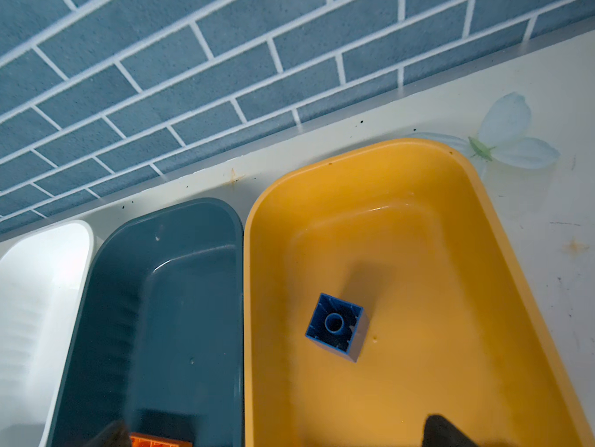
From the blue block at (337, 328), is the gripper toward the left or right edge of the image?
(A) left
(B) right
A
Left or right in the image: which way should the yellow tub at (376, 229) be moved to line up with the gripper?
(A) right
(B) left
B
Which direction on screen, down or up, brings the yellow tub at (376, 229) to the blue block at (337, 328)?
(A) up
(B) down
B
